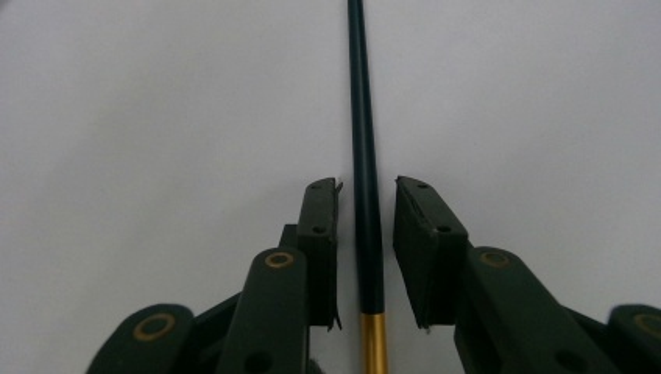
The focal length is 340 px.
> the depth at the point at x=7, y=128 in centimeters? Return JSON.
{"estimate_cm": 12.2}
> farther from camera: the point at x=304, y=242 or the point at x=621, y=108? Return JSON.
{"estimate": "point at x=621, y=108"}
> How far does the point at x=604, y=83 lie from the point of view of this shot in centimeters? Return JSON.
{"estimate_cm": 11.2}
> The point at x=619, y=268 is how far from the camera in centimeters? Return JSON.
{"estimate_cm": 10.6}
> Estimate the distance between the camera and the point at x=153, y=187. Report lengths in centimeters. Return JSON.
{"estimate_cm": 11.7}
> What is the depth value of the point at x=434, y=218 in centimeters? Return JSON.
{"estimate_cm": 7.4}
